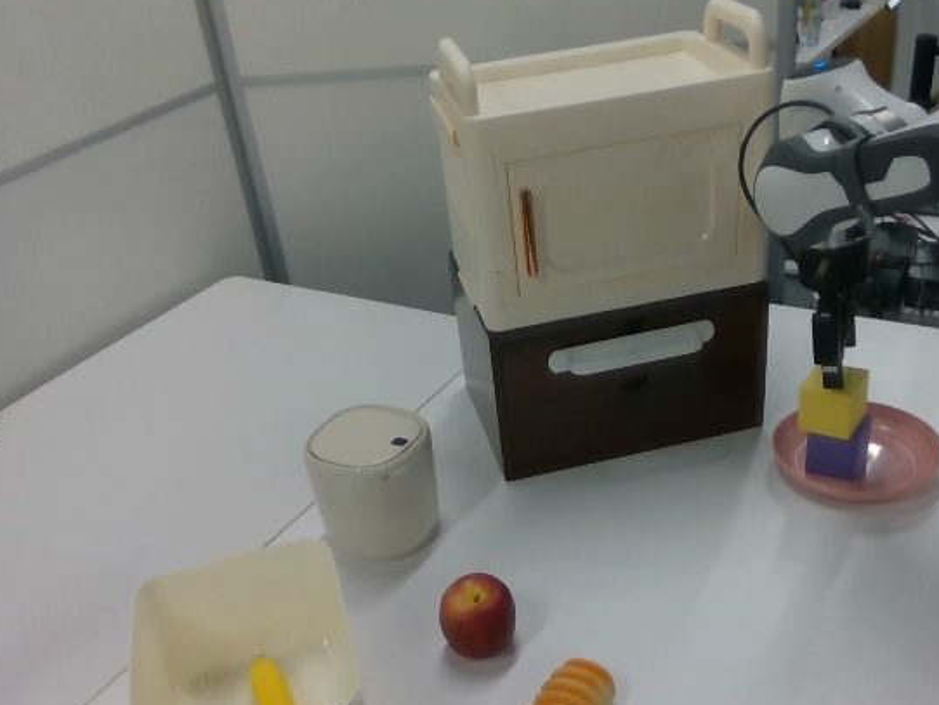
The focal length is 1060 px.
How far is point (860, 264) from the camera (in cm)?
112.3
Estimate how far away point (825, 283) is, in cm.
113.3
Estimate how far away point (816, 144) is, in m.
0.950
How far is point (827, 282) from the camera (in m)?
1.130
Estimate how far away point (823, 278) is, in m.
1.130
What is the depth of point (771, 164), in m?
0.969
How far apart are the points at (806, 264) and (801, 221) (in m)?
0.185
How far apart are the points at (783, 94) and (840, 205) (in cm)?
19.6
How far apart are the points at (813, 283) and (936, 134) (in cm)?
34.3
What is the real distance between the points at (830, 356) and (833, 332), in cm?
3.0
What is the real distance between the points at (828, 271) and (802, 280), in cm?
3.9
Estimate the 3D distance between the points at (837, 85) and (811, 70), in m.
0.034
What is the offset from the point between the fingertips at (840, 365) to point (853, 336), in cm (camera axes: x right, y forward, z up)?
2.1, 2.2, 3.6
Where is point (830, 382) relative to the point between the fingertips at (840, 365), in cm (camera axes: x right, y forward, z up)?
-2.5, -4.7, -2.1
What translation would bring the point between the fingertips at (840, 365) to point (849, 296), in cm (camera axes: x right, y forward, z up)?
-0.3, -4.4, 7.6
